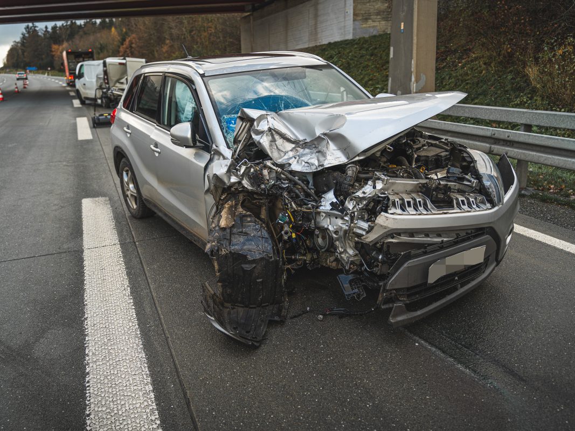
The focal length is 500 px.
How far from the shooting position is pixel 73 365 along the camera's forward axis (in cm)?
323

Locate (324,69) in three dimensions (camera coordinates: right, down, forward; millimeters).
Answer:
(384, -1510, 5143)

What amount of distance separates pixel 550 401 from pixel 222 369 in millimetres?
1865

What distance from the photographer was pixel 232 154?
3726mm

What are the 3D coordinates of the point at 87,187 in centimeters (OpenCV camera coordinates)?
(-319, -44, 796)

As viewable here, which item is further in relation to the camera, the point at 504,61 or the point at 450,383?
the point at 504,61

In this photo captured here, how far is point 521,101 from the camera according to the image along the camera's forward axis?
10.8m

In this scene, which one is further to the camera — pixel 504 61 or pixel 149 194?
pixel 504 61

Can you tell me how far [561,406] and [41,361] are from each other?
3120 mm

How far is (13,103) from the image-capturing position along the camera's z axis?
26.3 meters

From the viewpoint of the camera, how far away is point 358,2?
22.4m

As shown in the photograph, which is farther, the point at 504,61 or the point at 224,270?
the point at 504,61

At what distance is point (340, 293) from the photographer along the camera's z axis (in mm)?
3970

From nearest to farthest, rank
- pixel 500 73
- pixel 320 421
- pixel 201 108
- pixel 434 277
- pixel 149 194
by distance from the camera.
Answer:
pixel 320 421, pixel 434 277, pixel 201 108, pixel 149 194, pixel 500 73

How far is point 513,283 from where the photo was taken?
4.01 meters

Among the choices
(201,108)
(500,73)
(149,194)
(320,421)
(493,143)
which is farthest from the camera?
(500,73)

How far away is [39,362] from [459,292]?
9.22 ft

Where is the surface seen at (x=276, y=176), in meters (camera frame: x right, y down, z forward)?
(-0.08, -0.27, 3.44)

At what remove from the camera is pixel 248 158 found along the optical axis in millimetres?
3659

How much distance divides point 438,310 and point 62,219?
16.3 feet

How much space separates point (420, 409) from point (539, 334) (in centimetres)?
117

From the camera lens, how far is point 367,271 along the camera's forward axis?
3.30m

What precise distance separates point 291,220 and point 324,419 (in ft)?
4.47
